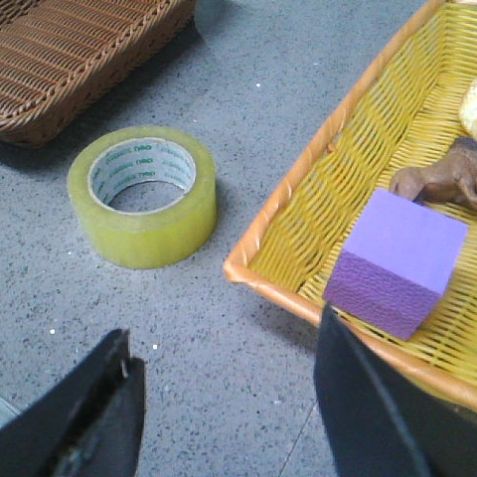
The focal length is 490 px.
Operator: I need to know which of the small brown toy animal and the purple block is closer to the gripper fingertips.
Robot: The purple block
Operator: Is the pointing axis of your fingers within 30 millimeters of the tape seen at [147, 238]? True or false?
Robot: False
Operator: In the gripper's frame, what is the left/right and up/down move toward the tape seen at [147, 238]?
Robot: Left: 53 millimeters; down: 58 millimeters
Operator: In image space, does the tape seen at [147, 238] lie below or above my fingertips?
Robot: Above
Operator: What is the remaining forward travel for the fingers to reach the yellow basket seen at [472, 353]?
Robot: 169 millimeters
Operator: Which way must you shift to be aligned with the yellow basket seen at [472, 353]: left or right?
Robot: Right
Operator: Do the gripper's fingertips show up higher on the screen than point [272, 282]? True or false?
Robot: False
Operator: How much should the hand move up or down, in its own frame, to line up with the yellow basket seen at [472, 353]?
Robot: Down: 114 millimeters
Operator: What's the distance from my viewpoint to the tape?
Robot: 346 millimeters
